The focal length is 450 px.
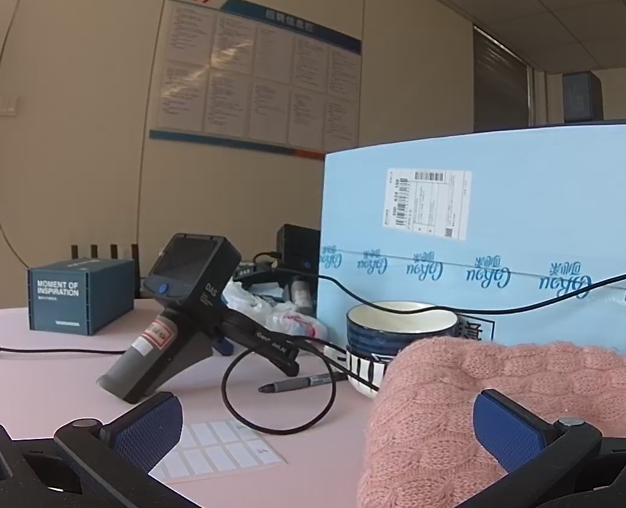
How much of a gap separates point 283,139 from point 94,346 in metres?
1.829

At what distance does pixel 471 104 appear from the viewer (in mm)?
3142

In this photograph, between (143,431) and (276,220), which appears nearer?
(143,431)

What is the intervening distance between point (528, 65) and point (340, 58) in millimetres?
2432

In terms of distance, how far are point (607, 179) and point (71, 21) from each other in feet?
6.551

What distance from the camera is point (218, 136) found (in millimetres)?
2017

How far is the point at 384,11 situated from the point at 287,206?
1.482 metres

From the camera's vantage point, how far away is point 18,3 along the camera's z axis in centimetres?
136.7

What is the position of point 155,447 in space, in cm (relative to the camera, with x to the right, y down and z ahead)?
(-4.6, 5.5, 11.5)

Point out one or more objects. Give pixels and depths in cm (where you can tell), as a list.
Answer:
- pink cable-knit garment (454, 413)
- sticker sheet (220, 449): 30.9 cm
- marker pen (303, 384): 45.6 cm
- blue-striped bowl (397, 335): 40.0 cm
- small blue box (82, 296): 58.9 cm
- pink table (45, 388): 38.3 cm

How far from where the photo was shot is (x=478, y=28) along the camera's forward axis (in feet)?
10.508

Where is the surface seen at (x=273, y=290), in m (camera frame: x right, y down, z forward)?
(-0.067, 0.061, 0.761)

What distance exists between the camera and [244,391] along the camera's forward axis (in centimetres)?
43.2

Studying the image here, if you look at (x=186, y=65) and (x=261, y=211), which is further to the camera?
(x=261, y=211)

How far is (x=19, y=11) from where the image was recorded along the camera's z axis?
1377 mm

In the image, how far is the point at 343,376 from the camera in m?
0.471

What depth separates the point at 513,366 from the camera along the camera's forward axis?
26.4 centimetres

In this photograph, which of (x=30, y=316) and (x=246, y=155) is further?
(x=246, y=155)
